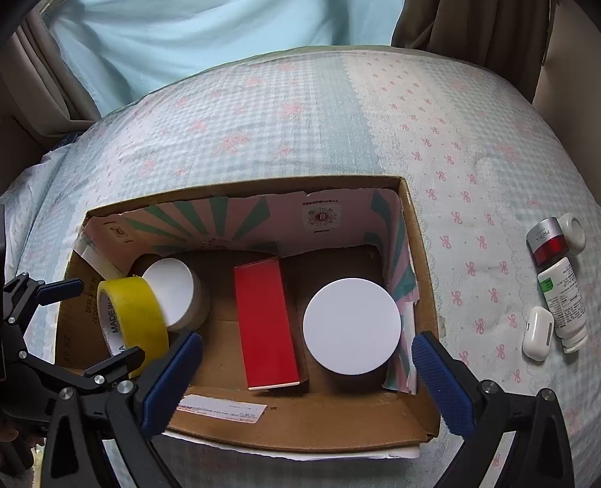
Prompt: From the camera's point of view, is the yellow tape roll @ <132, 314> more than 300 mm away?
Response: No.

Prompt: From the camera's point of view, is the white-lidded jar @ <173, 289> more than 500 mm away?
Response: No.

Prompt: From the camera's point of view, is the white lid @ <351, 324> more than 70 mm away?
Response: Yes.

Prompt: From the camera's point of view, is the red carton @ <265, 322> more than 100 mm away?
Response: Yes.

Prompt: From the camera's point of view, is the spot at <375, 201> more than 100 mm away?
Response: Yes.

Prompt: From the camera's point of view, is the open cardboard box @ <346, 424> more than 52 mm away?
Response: Yes.

